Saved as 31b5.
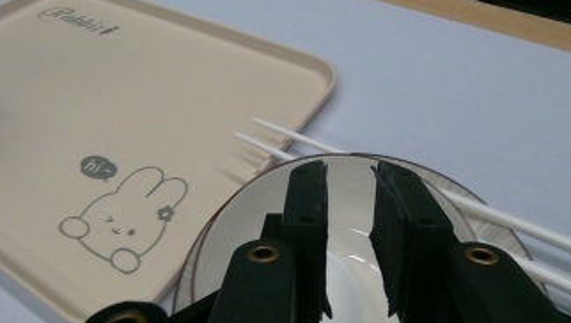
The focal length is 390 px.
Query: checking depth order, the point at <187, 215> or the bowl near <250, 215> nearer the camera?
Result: bowl near <250, 215>
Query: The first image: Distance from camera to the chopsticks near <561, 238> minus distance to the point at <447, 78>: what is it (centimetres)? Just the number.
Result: -11.4
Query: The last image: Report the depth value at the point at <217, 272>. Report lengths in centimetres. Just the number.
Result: 15.5
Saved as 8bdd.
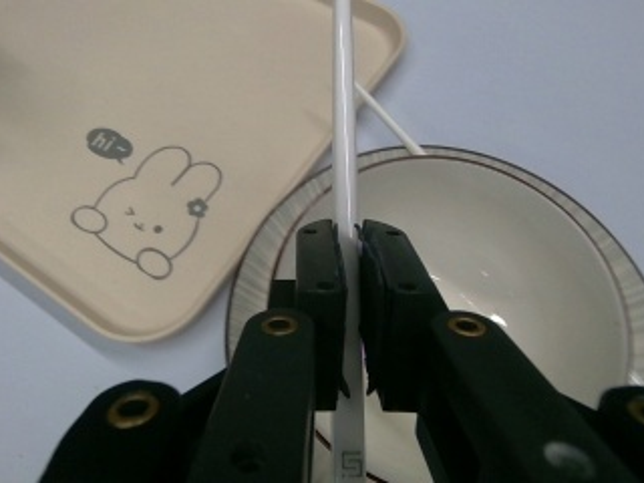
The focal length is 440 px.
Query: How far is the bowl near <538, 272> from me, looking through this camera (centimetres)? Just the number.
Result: 17.7
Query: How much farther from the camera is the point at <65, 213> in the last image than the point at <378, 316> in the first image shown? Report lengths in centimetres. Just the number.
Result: 4.7
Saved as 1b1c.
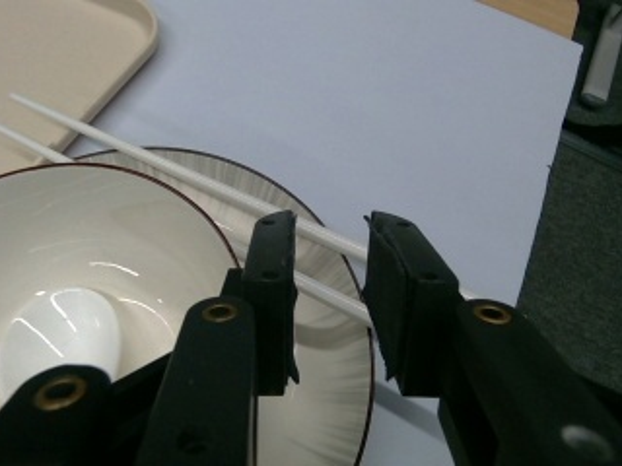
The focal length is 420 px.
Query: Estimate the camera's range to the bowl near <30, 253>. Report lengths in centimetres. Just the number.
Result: 14.8
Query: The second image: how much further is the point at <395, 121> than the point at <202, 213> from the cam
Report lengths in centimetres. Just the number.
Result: 3.6
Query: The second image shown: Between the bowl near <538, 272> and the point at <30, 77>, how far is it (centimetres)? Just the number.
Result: 31.5
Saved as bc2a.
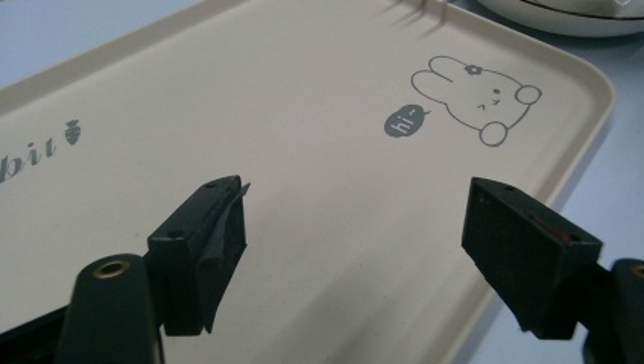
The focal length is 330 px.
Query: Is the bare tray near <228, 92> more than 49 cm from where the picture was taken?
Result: No
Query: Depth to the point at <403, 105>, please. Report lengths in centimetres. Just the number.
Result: 20.1
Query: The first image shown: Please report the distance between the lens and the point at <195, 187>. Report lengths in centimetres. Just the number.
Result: 27.1
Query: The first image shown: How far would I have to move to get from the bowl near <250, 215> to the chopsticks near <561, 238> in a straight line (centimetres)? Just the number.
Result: 19.0
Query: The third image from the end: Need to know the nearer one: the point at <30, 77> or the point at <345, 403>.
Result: point at <345, 403>
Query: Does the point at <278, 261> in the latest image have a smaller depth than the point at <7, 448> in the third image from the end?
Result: Yes
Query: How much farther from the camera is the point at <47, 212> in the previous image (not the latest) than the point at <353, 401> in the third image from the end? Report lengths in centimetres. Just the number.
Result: 4.8
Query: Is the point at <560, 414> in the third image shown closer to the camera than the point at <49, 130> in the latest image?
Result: Yes
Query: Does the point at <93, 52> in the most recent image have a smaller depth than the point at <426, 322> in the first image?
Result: No
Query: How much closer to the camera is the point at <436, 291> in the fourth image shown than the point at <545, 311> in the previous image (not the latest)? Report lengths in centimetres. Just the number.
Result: 78.7
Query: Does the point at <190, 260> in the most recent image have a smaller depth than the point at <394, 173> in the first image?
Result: Yes
